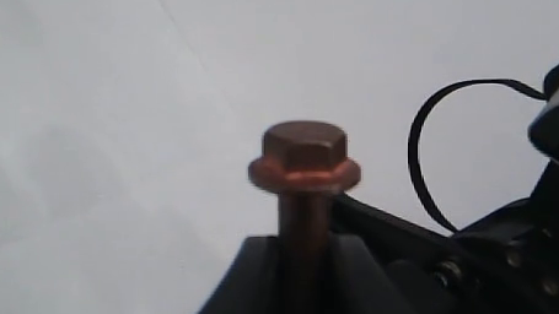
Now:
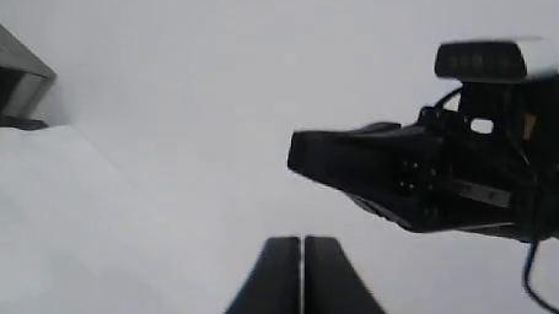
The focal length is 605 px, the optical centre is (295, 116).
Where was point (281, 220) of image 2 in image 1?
[335, 100]
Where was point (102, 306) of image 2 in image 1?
[123, 169]
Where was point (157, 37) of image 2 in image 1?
out of view
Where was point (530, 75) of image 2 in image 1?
moved
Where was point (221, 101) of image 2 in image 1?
out of view
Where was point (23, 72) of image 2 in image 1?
out of view
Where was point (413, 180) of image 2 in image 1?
moved
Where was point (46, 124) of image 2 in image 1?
out of view
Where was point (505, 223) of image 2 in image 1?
on the gripper
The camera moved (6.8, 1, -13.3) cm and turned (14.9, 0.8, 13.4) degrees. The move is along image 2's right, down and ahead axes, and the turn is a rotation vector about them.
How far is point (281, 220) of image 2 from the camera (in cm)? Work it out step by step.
Same point in image 1: (335, 100)
Lens distortion: small
With the camera's turn undone = (335, 100) rotated by (-14.9, -0.8, -13.4) degrees = (341, 250)
Shift in x = 341 - 281 = 60 px
Pixels from centre = 341 - 295 = 46 px
Depth = (focal length * move right - pixels from centre * move ahead) / shift = (605 * 6.8 - 46 * (-13.3)) / 60 = (4114 - (-611.8)) / 60 = 4725.8 / 60 = 78.8 cm
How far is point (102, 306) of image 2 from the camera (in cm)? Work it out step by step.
Same point in image 1: (123, 169)
Lens distortion: small
With the camera's turn undone = (123, 169) rotated by (-14.9, -0.8, -13.4) degrees = (139, 378)
Shift in y = 378 - 306 = 72 px
Pixels from centre = 378 - 116 = 262 px
Depth = (focal length * move down - pixels from centre * move ahead) / shift = (605 * 1 - 262 * (-13.3)) / 72 = (605 - (-3484.6)) / 72 = 4089.6 / 72 = 56.8 cm
